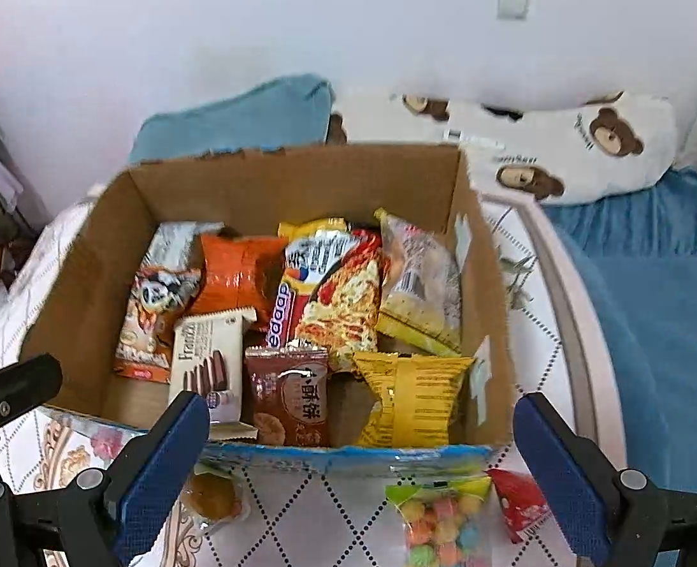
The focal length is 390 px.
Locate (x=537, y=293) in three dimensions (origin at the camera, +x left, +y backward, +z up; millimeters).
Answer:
(-175, -337, -9)

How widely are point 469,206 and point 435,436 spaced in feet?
0.555

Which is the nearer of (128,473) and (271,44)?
(128,473)

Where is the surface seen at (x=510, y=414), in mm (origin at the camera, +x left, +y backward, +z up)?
(-81, -179, -66)

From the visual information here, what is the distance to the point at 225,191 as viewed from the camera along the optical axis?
356mm

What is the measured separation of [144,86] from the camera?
3.487 feet

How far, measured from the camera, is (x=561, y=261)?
1.190ft

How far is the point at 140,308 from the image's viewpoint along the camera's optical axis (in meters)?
0.317

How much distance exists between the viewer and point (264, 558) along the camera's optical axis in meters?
0.231

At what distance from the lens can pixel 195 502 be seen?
25.1cm

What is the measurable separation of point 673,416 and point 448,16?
3.403ft

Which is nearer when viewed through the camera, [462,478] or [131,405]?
[462,478]

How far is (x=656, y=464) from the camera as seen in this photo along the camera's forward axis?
23.2 cm

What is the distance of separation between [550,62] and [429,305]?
0.967m

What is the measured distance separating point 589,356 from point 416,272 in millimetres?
167

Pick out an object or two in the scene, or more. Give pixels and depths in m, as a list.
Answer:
- blue blanket [674,312]: 0.618 m
- yellow pack [413,395]: 0.241 m
- red packet [519,506]: 0.221 m
- small brown pastry [213,496]: 0.254 m
- cardboard box [70,292]: 0.272 m
- bear-print pillow [553,152]: 0.848 m

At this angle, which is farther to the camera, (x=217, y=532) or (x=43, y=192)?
(x=43, y=192)

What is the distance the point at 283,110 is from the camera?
100.5cm
